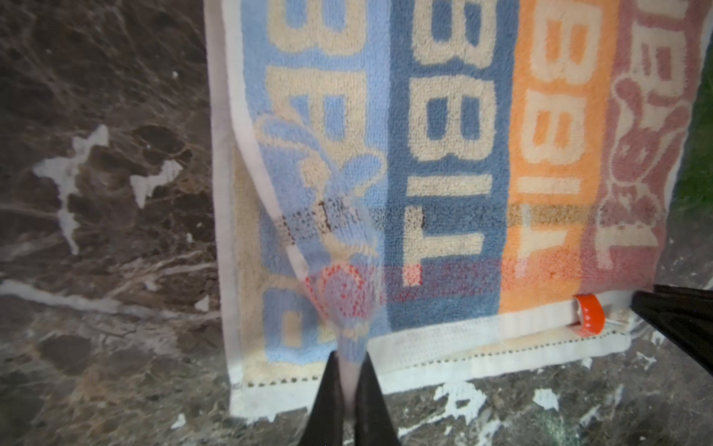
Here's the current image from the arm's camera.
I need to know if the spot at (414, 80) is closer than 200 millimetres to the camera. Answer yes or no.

yes

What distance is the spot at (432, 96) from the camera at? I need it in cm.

10.4 centimetres

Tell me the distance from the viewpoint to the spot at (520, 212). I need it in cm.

12.1 centimetres

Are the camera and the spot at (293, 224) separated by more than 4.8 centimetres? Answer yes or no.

yes

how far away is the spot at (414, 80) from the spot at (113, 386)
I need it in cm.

17.2 centimetres

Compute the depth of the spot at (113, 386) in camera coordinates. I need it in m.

0.104 metres

